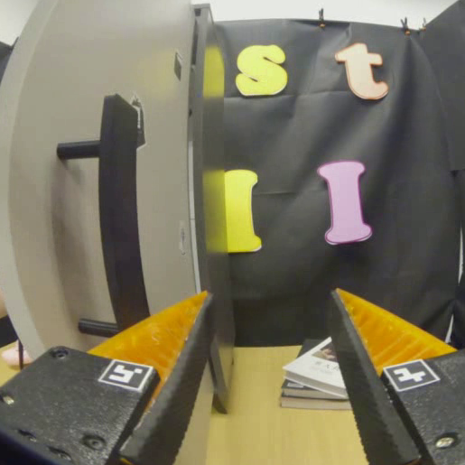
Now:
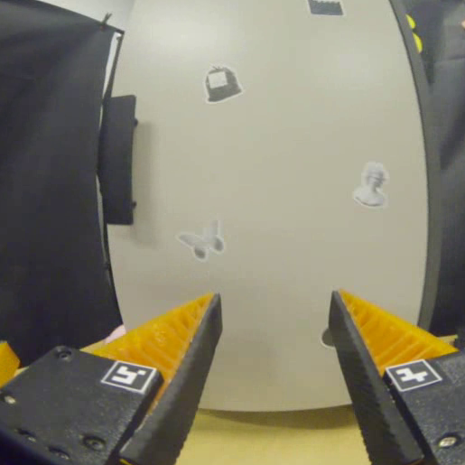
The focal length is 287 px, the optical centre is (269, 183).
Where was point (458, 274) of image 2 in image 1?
[309, 290]
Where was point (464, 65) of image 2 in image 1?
[327, 98]
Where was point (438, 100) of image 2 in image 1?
[295, 133]
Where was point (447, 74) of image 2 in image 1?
[308, 108]
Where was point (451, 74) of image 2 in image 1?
[312, 107]
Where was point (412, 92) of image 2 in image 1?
[186, 164]
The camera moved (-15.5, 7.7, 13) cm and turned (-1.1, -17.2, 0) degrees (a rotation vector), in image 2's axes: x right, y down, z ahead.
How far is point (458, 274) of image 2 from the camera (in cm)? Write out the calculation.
Match in image 1: (309, 290)
Lens distortion: too large to triangulate
Depth ≈ 63.9 cm
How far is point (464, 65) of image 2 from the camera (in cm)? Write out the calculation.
Match in image 1: (327, 98)
Lens distortion: too large to triangulate
Depth ≈ 66.1 cm
